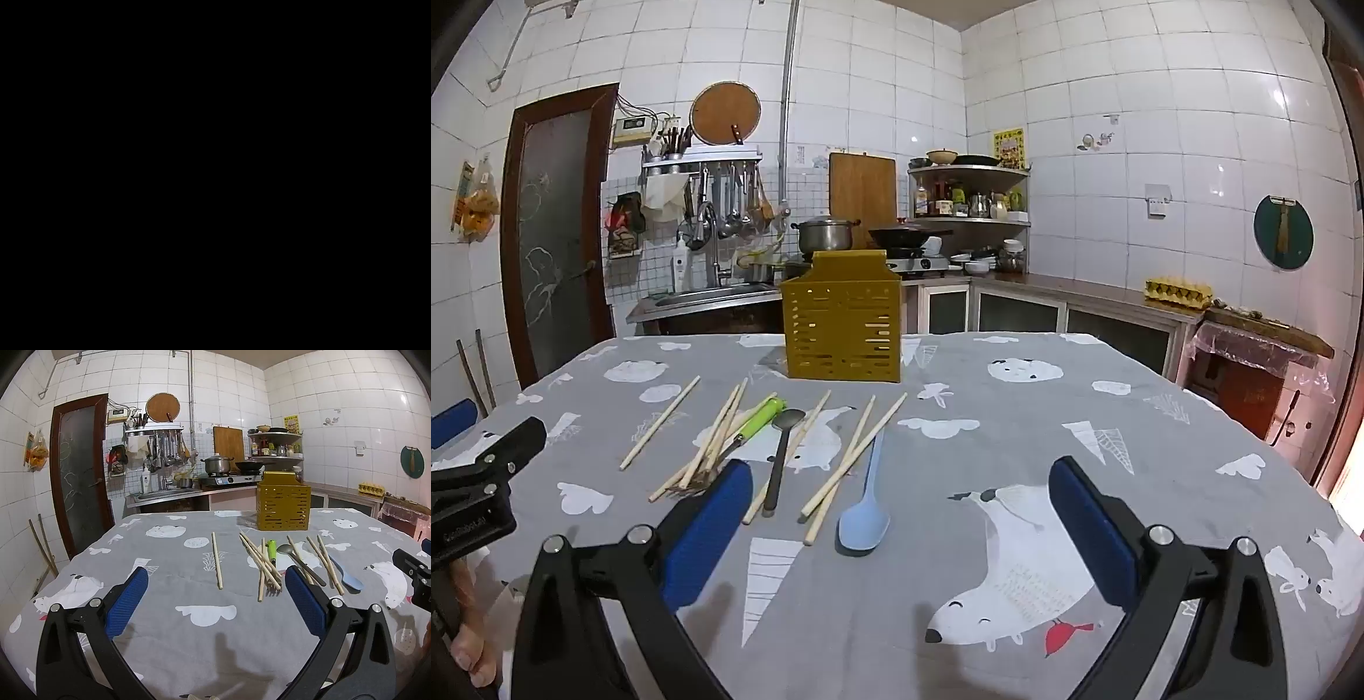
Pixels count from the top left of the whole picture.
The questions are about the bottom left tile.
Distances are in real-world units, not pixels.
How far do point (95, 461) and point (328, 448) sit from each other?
2586 millimetres

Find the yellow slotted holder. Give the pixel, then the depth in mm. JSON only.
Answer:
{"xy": [283, 504], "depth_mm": 431}

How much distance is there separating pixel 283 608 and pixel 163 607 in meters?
0.164

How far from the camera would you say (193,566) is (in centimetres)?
30.5

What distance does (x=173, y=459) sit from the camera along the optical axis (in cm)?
151.5

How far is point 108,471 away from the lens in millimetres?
1288

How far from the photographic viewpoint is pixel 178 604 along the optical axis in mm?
210

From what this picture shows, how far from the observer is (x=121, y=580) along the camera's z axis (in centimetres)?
24.8

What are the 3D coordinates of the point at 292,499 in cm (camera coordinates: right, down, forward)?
(21.1, -6.2, 42.3)

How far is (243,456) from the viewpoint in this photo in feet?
6.624

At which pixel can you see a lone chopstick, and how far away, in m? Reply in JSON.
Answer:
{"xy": [216, 560], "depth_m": 0.317}

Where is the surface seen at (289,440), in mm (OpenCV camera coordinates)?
(1012, -1109, 1927)

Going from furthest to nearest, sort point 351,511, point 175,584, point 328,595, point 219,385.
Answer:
point 219,385
point 351,511
point 175,584
point 328,595

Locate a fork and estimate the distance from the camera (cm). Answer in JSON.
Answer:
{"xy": [272, 587], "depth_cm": 23.4}

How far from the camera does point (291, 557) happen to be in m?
0.307

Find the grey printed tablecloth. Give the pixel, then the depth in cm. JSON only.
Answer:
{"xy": [167, 619], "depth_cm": 18.2}

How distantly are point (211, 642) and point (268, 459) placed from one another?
7.400 ft

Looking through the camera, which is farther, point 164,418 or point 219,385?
point 219,385

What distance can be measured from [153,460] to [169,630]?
5.182ft

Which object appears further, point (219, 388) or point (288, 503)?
point (219, 388)

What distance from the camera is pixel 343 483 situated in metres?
1.507
